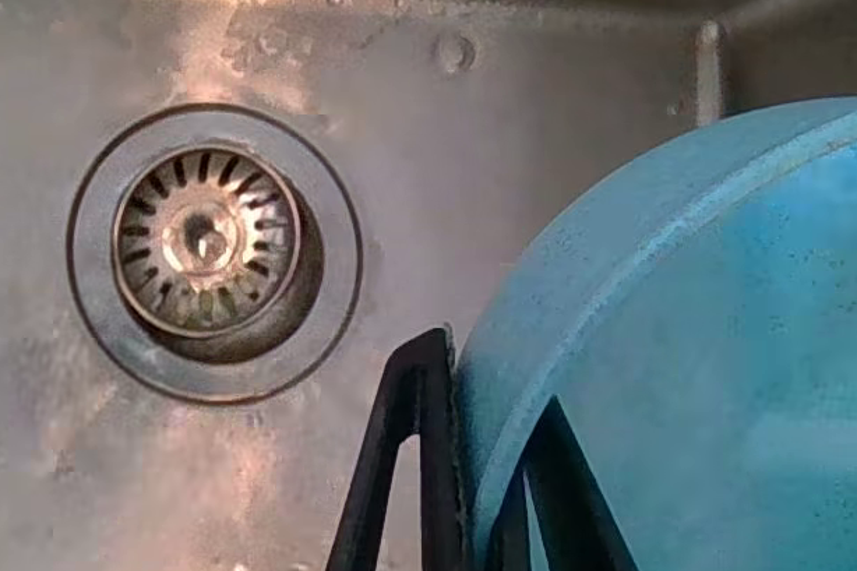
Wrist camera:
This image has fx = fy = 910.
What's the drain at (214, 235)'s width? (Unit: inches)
4.5 inches.
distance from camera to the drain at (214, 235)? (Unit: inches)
13.8 inches.
